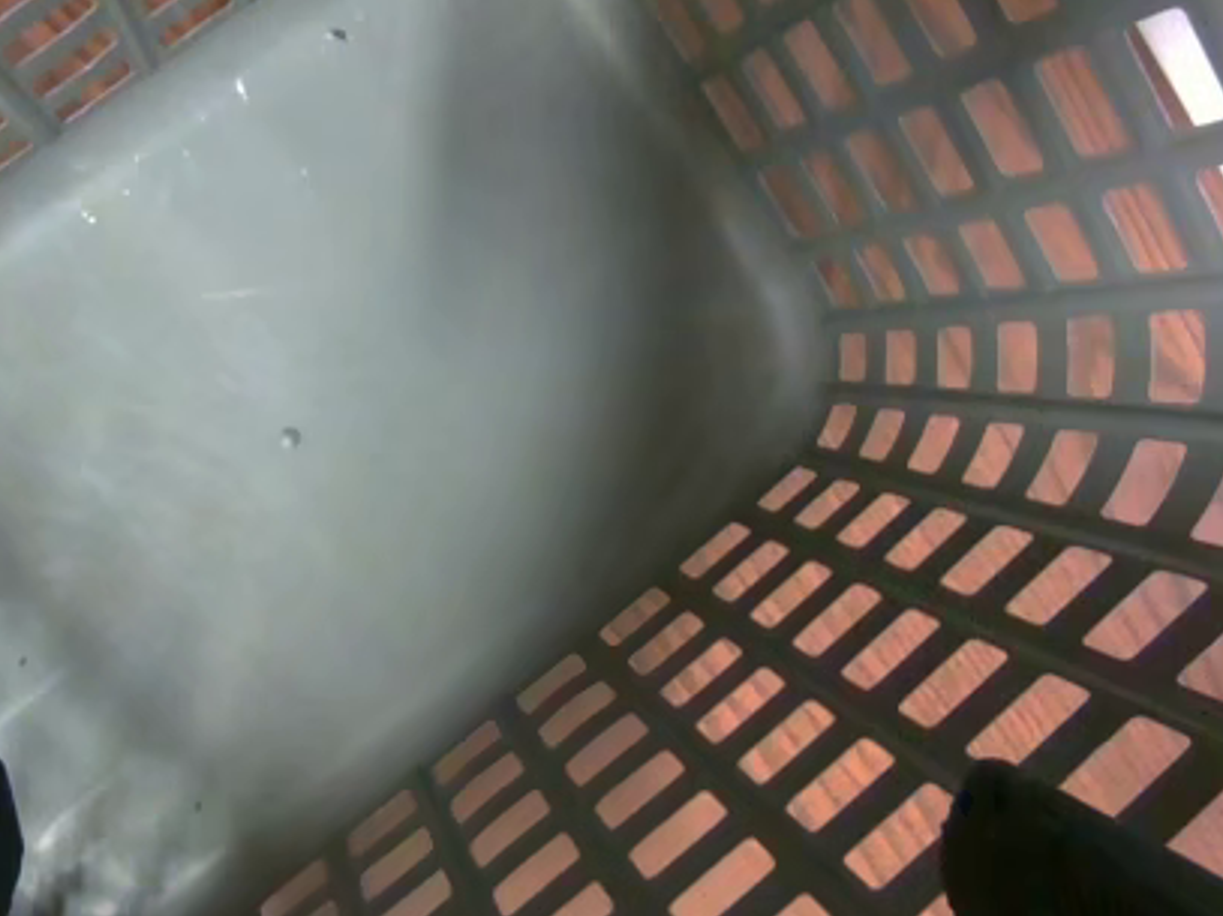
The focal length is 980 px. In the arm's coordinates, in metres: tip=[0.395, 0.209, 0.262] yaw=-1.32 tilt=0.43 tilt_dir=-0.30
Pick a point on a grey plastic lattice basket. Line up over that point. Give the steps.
Grey plastic lattice basket: pixel (350, 319)
Where the gripper would land: (302, 502)
Offset right in the picture ~ 0.016 m
Offset up in the picture ~ 0.062 m
Picture right, in the arm's axes = (cos(yaw), sin(yaw)) = (cos(-1.32), sin(-1.32)) = (0.248, -0.969)
Picture up, in the arm's axes = (-sin(yaw), cos(yaw)) = (0.969, 0.248)
Move = offset right * picture right + offset up * picture up = 0.016 * (0.248, -0.969) + 0.062 * (0.969, 0.248) = (0.064, 0.000) m
Goal = tip + move = (0.395, 0.209) + (0.064, 0.000) = (0.459, 0.209) m
Length of the move = sqrt(0.064**2 + 0.000**2) = 0.064 m
Already lined up (within 0.02 m)? 0.064 >= 0.02, so no
